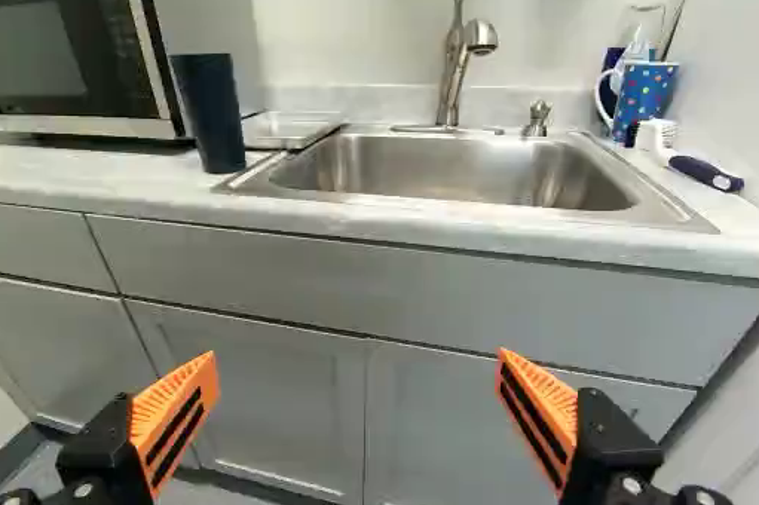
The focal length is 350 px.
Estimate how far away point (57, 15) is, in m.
0.580
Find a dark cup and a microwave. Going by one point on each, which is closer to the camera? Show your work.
Dark cup: at (207, 75), depth: about 49.8 cm
Microwave: at (61, 36), depth: about 59.9 cm
Compare the depths: 49.8 < 59.9
Closer to the camera: dark cup
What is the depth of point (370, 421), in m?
0.649
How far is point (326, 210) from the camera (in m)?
0.454
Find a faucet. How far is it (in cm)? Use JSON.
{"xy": [480, 37], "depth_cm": 56.6}
